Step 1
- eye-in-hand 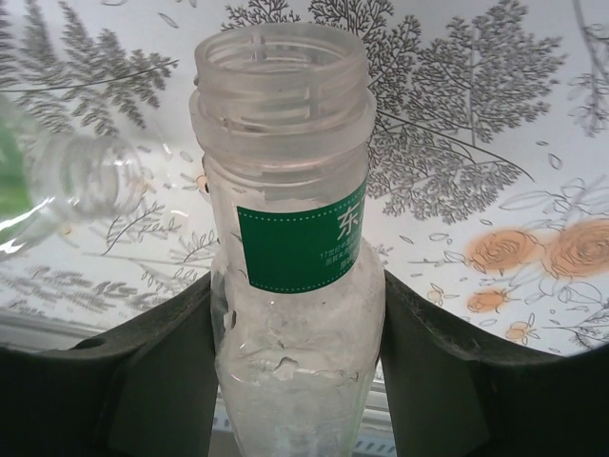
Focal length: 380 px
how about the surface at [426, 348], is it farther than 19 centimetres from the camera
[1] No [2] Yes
[1]
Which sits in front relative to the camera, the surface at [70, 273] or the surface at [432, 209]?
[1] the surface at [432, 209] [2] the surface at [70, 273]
[1]
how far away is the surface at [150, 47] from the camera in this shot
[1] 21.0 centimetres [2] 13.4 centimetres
[2]
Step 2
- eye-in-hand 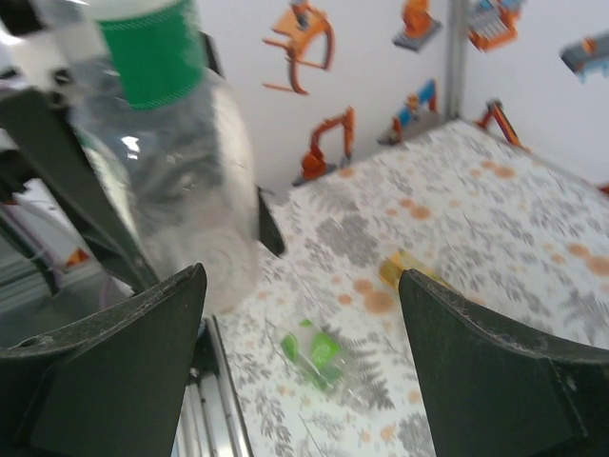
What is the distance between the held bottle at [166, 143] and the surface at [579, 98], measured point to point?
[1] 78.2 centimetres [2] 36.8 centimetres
[1]
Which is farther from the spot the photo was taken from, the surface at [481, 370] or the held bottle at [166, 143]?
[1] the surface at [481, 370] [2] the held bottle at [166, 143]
[2]
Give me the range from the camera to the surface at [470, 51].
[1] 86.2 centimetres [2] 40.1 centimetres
[1]
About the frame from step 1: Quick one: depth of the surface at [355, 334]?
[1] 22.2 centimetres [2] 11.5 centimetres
[2]
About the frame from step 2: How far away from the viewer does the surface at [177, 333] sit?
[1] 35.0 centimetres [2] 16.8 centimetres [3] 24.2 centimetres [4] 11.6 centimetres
[4]
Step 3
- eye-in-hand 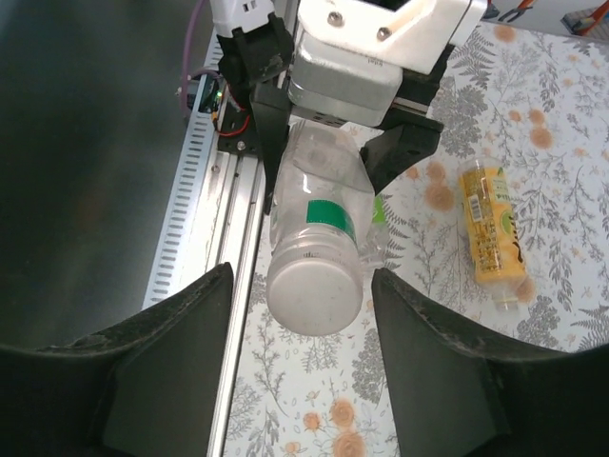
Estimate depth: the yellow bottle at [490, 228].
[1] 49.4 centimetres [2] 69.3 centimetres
[1]
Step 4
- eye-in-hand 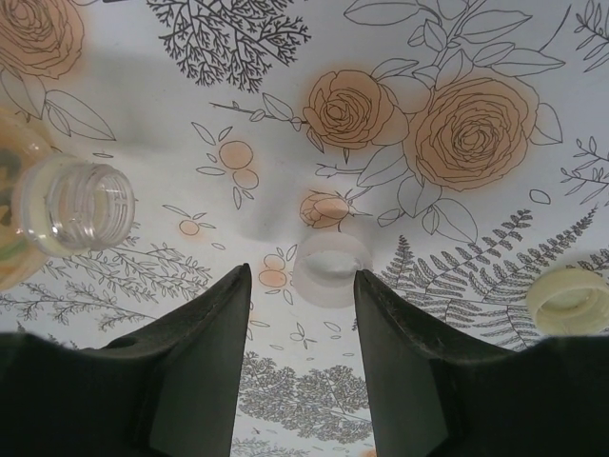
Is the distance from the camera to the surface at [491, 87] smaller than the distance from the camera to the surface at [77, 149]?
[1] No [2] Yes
[2]
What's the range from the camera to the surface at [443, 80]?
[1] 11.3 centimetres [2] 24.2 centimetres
[1]
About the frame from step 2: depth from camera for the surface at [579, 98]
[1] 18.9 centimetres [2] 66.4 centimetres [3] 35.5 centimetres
[2]
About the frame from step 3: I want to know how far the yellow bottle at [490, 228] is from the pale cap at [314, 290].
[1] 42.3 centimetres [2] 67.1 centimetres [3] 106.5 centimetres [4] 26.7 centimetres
[1]
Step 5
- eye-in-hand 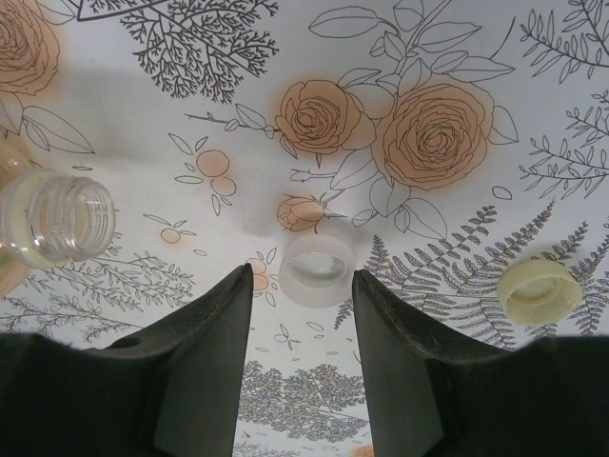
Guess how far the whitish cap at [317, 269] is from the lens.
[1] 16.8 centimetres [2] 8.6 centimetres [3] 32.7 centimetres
[1]
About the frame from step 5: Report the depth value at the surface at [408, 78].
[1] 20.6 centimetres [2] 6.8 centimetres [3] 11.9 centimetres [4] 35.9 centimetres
[3]
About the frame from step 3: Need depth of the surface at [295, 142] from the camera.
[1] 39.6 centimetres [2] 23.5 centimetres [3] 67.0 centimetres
[2]
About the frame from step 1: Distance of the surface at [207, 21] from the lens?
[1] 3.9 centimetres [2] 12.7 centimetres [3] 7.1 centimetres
[2]
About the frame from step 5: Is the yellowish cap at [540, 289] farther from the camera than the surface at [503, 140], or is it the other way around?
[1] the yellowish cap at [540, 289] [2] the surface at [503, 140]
[1]
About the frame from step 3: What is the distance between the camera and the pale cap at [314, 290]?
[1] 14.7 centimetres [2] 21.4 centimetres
[1]
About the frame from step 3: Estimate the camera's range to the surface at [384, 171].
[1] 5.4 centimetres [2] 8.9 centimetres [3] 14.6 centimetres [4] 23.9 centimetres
[4]
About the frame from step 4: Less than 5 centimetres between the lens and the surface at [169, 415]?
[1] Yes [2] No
[2]
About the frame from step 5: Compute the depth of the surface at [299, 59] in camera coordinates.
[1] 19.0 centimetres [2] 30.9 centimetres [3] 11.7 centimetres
[3]
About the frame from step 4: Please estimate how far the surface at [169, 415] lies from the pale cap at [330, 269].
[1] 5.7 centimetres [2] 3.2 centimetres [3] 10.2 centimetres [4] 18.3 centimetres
[3]
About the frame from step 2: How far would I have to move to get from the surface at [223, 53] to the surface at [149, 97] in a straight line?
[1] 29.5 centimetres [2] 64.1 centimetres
[2]
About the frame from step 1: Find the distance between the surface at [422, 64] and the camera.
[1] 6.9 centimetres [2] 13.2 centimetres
[2]
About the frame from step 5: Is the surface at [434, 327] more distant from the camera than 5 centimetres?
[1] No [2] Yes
[2]
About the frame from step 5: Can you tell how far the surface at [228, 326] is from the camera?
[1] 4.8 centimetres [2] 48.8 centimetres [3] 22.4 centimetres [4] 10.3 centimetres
[4]
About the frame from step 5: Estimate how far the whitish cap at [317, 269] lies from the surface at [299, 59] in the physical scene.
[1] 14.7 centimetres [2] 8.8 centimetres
[2]
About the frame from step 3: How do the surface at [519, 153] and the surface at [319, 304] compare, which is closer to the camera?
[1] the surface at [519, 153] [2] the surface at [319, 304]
[2]
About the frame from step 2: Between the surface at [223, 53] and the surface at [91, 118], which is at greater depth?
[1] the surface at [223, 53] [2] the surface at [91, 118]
[1]
